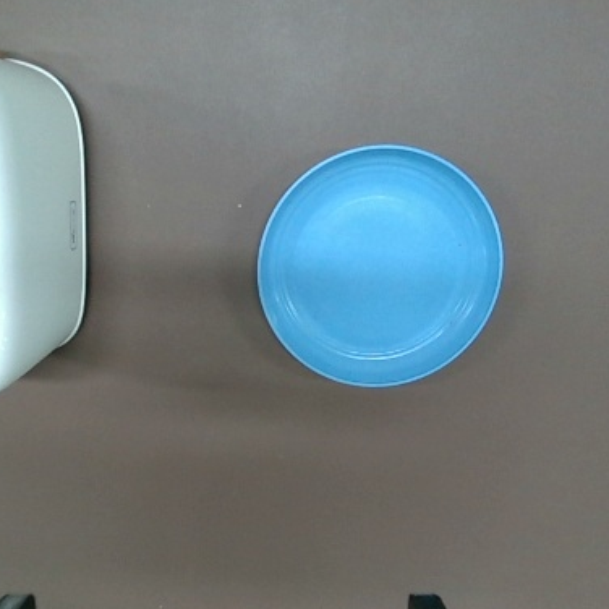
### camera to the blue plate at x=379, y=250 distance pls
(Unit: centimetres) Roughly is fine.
52 centimetres

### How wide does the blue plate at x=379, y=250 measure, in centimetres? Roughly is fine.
20 centimetres

